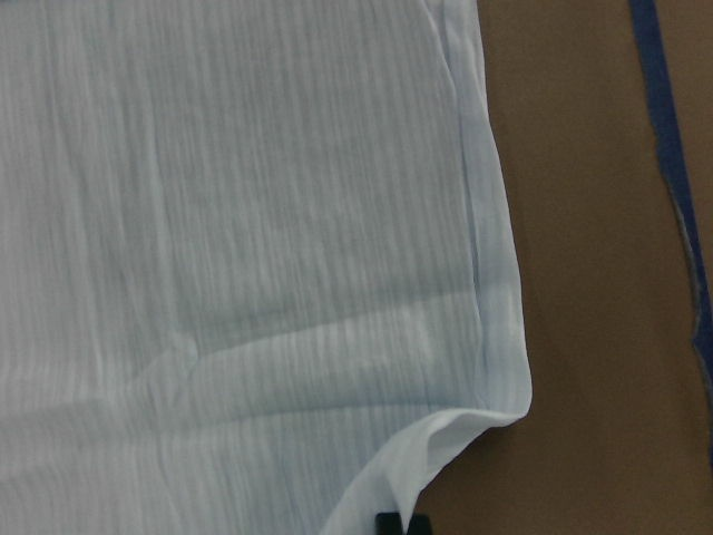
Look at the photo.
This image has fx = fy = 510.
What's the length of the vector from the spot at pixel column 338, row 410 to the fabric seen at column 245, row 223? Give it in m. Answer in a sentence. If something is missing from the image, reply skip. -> Taking depth into account, the spot at pixel column 338, row 410 and the fabric seen at column 245, row 223 are 0.080 m apart.
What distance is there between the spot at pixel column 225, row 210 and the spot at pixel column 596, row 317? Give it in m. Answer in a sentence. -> From the spot at pixel column 225, row 210 to the spot at pixel column 596, row 317 it is 0.146 m.
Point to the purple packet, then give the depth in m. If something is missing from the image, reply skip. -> skip
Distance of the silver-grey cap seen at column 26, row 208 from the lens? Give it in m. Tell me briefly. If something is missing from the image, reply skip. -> skip
